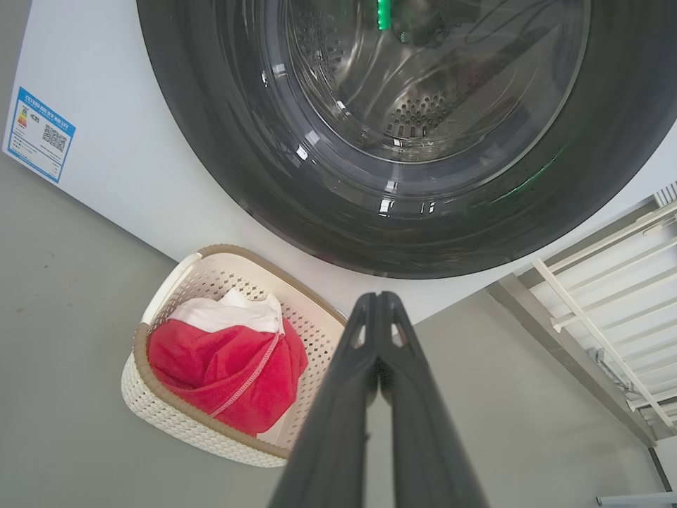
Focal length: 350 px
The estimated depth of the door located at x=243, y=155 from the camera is 37.1 cm.
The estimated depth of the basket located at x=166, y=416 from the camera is 34.1 cm.
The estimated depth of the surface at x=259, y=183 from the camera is 38.7 cm.
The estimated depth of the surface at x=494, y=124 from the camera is 34.3 cm.
